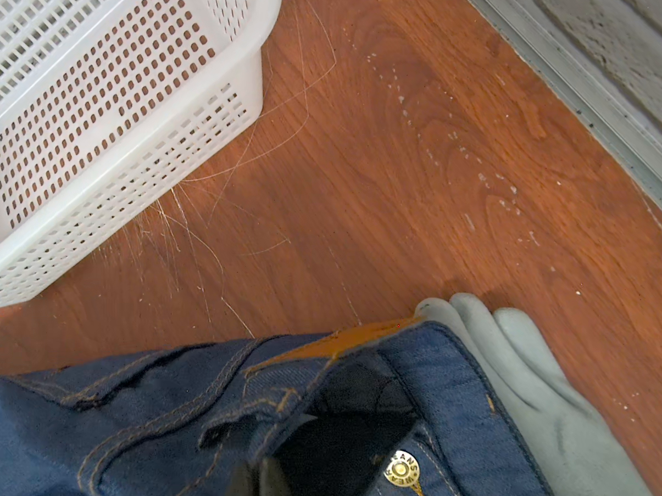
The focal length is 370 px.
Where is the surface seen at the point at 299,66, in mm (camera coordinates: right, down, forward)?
(-28, -135, 304)

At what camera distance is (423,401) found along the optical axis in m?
0.219

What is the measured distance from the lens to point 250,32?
189 millimetres

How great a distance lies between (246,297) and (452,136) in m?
0.178

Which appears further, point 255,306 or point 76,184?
point 255,306

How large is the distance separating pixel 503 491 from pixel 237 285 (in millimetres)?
197

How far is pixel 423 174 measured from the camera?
27.3 cm

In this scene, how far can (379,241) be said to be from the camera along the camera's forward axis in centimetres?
26.7

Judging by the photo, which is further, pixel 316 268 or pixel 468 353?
pixel 316 268

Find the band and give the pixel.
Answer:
(422,360)

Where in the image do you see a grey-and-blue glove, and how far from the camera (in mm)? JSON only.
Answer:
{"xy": [549, 416], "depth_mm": 222}

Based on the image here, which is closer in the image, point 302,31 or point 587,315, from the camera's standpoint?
point 587,315

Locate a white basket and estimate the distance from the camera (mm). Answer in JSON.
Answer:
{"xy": [34, 119], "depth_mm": 334}

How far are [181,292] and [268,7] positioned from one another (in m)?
0.192

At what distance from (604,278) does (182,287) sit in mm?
275

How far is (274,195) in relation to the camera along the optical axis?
28.5 cm

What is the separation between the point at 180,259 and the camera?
284 mm

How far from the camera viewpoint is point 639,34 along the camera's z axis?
0.274 m

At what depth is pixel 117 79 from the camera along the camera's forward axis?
32.8 cm

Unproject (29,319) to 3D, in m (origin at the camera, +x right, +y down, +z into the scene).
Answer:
(-0.280, 0.062, 0.293)
